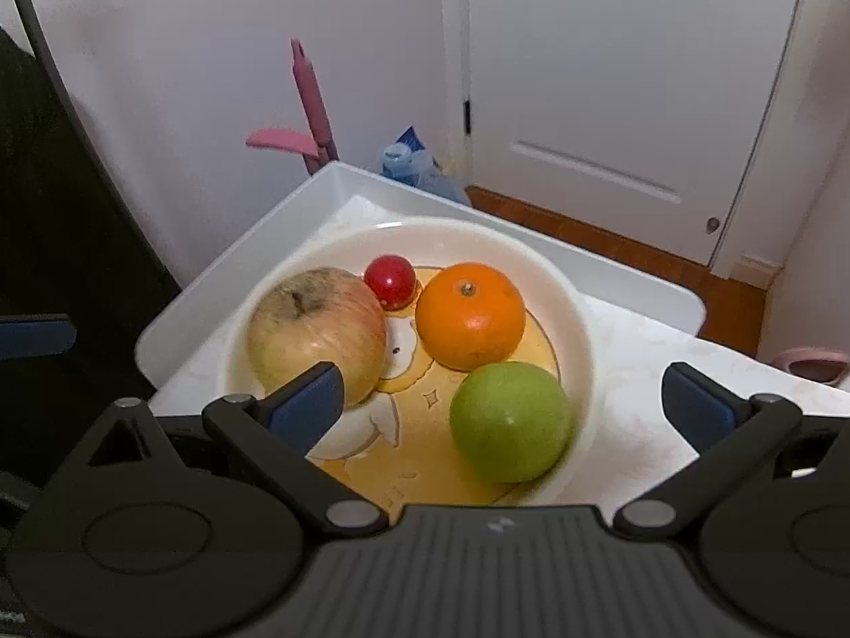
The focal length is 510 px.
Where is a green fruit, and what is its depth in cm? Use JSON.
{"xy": [509, 411], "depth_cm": 20.3}
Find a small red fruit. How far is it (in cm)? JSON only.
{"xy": [389, 276], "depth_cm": 28.5}
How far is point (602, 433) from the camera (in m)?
0.25
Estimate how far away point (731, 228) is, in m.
1.22
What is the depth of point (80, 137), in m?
0.35
